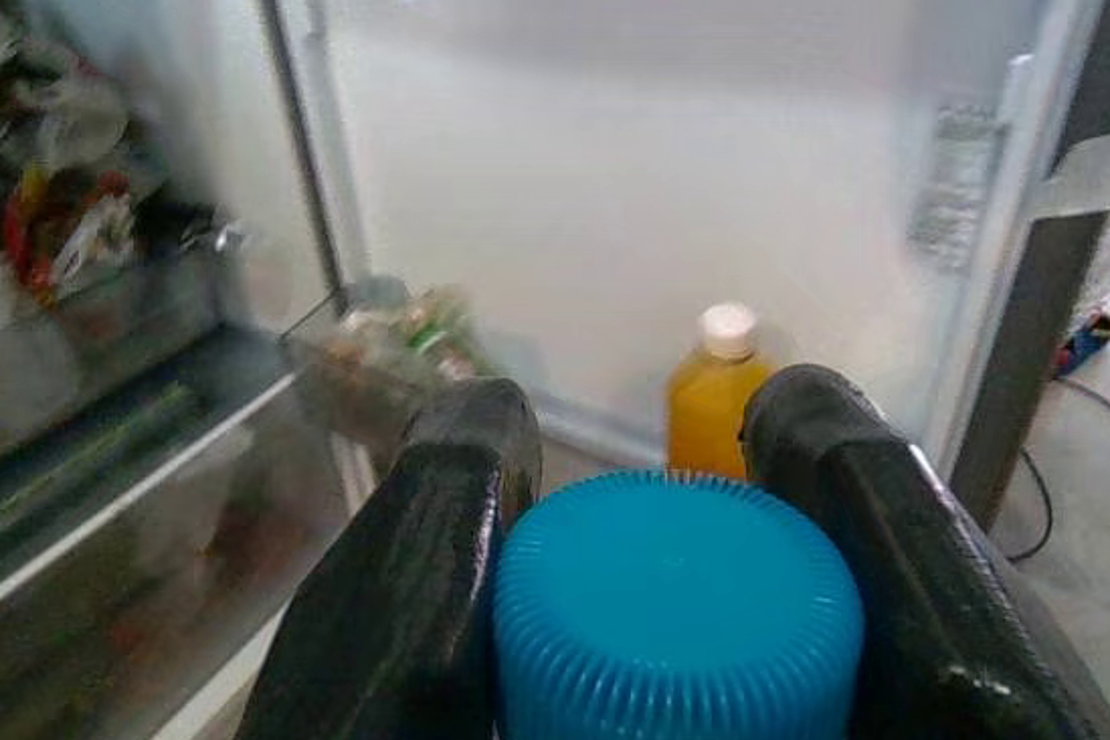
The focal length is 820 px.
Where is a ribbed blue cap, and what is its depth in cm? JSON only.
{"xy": [678, 615], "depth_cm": 6.2}
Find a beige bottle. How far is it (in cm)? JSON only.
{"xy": [718, 375], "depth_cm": 41.7}
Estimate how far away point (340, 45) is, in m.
0.58
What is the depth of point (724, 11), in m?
0.41
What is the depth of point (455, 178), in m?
0.58
